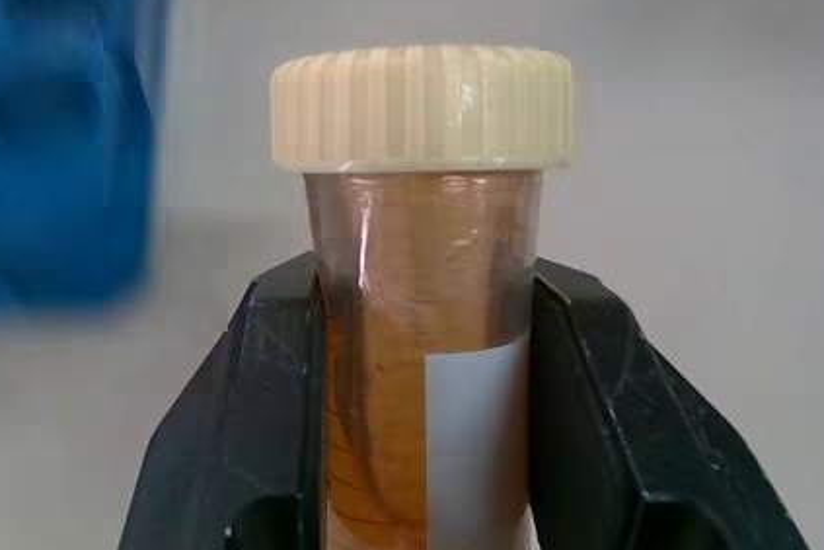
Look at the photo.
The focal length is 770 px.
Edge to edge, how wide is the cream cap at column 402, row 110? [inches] Maybe 0.5 inches.
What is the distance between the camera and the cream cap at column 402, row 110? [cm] Looks like 7.4 centimetres.
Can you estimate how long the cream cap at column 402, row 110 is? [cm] 3.1 centimetres or so.
